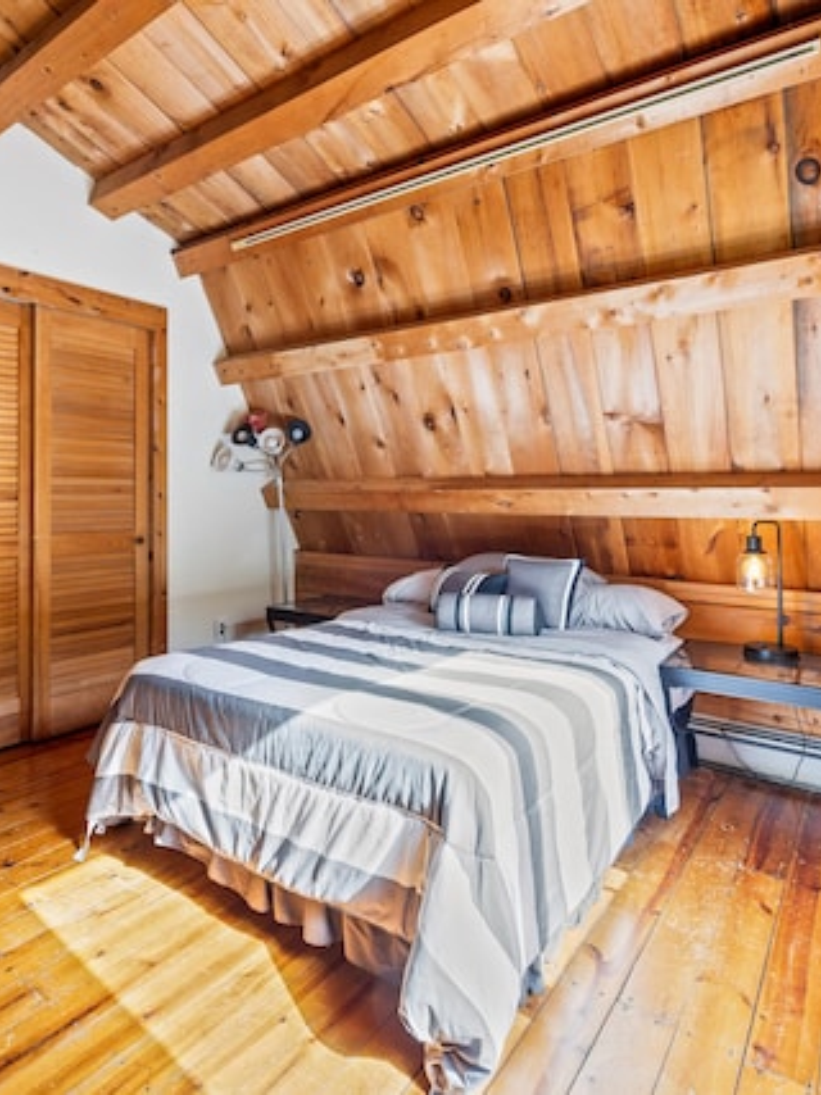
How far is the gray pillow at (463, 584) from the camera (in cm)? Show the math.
Opposite edges: (430, 595), (505, 574)
True size ≈ 35.0 cm
Size in pixels = √((505 − 430)² + (595 − 574)²) = 78 px
Focal length ≈ 690 px
Distance from the camera = focal length × true size ÷ size in pixels = 690 × 35.0 ÷ 78 = 309.6 cm
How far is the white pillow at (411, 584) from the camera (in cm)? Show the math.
Opposite edges: (382, 592), (435, 592)
True size ≈ 27.6 cm
Size in pixels = 435 − 382 = 53 px
Distance from the camera = focal length × true size ÷ size in pixels = 690 × 27.6 ÷ 53 = 359.3 cm
